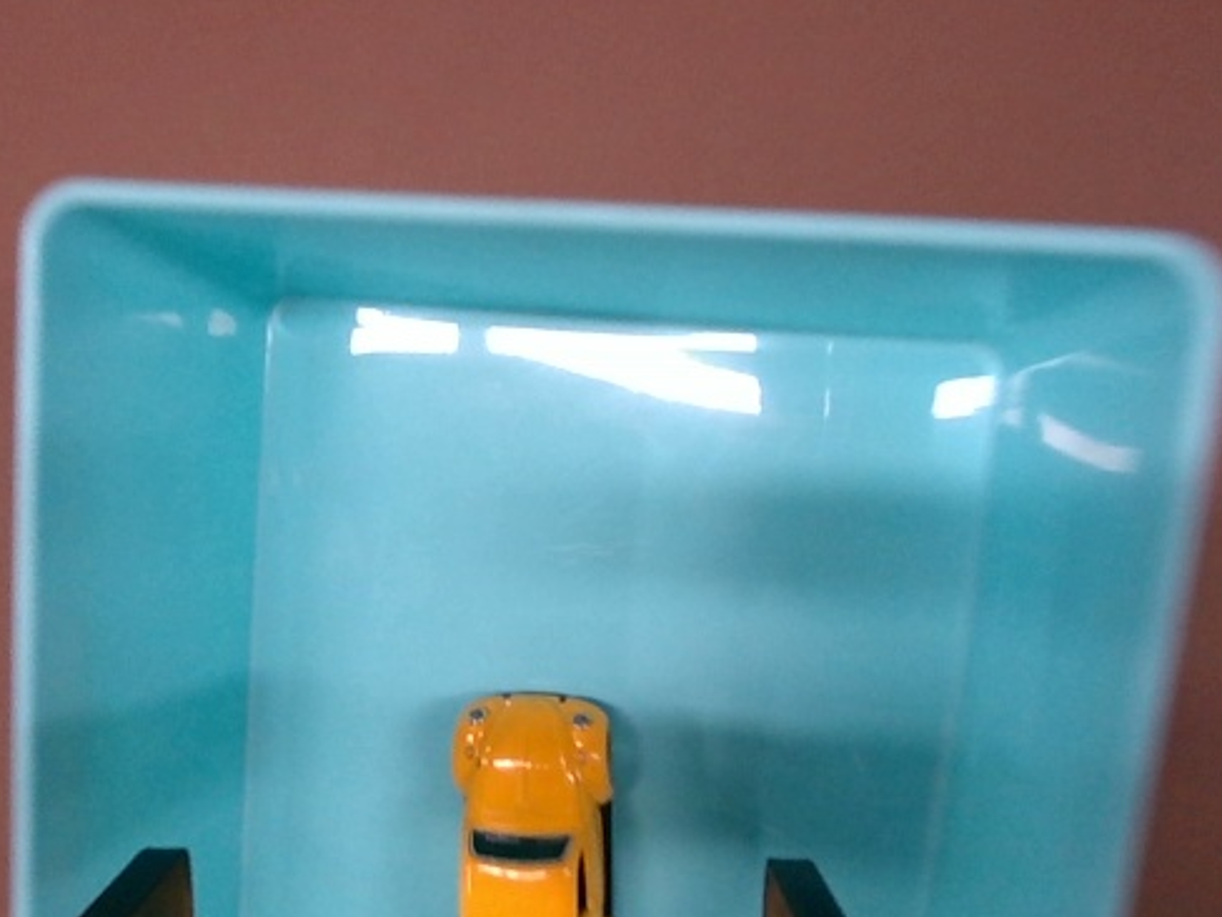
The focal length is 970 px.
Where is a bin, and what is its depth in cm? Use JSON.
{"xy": [133, 562], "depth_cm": 26.0}
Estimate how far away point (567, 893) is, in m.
0.274
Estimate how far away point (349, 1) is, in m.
0.296
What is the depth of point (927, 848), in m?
0.293
